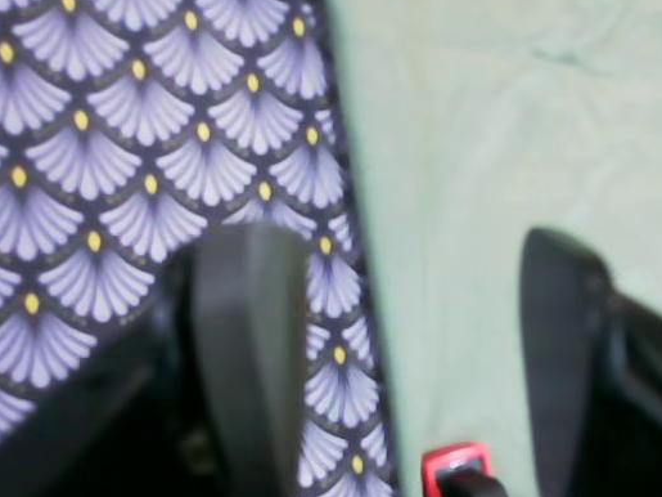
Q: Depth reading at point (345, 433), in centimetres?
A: 25.1 centimetres.
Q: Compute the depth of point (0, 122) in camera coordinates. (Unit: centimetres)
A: 23.6 centimetres.
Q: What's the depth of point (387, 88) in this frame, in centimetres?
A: 26.9 centimetres.
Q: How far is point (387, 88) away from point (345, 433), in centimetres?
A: 12.8 centimetres.
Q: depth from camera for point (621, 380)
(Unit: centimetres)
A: 8.0 centimetres.
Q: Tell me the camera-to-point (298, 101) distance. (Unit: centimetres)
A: 26.8 centimetres.
